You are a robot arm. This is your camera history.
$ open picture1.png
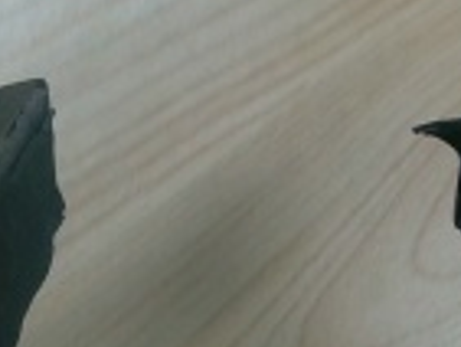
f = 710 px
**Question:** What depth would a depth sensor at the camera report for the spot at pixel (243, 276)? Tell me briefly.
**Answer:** That's 14.2 centimetres.

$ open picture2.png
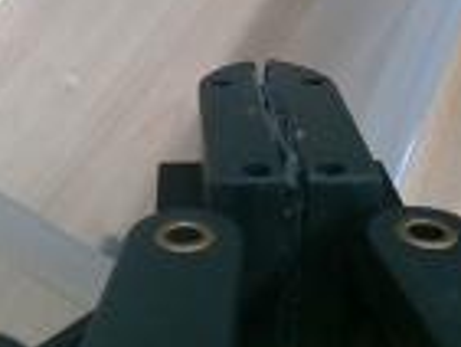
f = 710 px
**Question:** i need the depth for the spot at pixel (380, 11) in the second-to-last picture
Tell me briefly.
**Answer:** 15.3 centimetres from the camera.

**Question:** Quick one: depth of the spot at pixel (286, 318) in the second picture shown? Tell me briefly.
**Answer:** Around 9.3 centimetres.

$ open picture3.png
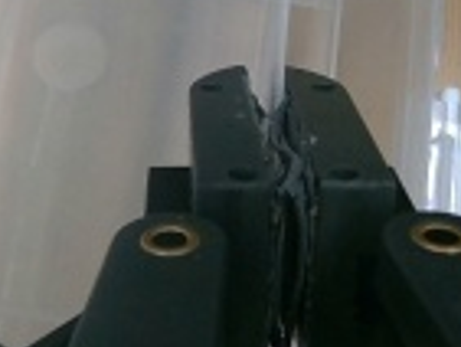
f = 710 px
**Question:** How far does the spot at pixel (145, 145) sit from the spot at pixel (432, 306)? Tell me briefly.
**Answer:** Around 17.0 centimetres, point to point.

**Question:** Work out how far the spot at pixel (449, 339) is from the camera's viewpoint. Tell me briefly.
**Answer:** The camera is 6.4 centimetres from the spot at pixel (449, 339).

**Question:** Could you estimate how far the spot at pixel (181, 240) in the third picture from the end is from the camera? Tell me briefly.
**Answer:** I'd say 14.3 centimetres.

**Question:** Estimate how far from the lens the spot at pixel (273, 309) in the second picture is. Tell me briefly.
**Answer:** The camera is 9.2 centimetres from the spot at pixel (273, 309) in the second picture.

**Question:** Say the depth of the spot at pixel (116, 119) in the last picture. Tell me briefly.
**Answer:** Looks like 23.5 centimetres.

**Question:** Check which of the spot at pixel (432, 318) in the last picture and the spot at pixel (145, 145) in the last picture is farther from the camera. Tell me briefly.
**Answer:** My answer is the spot at pixel (145, 145) in the last picture.

